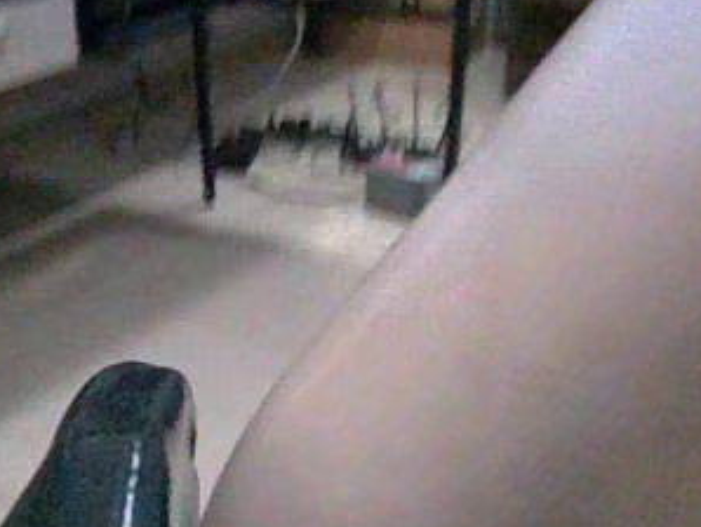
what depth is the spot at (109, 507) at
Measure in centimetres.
Approximately 6.3 centimeters.
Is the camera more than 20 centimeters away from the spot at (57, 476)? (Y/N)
N.
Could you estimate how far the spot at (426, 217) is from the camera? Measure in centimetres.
Approximately 6.8 centimeters.
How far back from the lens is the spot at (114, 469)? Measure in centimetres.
Approximately 6.8 centimeters.
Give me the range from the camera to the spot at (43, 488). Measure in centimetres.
Approximately 6.8 centimeters.
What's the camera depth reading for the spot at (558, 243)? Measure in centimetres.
Approximately 6.1 centimeters.
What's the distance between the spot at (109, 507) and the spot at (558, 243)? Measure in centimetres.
Approximately 3.4 centimeters.
